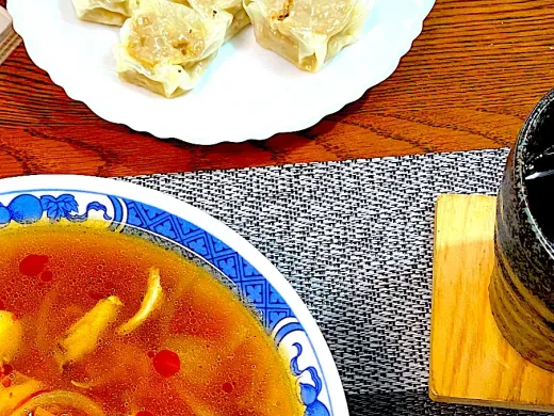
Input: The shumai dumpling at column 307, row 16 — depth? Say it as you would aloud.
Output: Five hundred sixty-one millimetres
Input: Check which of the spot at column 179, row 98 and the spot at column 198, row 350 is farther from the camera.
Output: The spot at column 179, row 98
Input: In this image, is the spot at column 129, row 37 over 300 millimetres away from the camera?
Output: Yes
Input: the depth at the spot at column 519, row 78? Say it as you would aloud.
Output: Five hundred eighty-three millimetres
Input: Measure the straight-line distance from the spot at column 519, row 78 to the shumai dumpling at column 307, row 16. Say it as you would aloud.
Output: Ninety-three millimetres
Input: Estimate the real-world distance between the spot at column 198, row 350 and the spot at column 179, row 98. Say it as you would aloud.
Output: One hundred twenty-seven millimetres
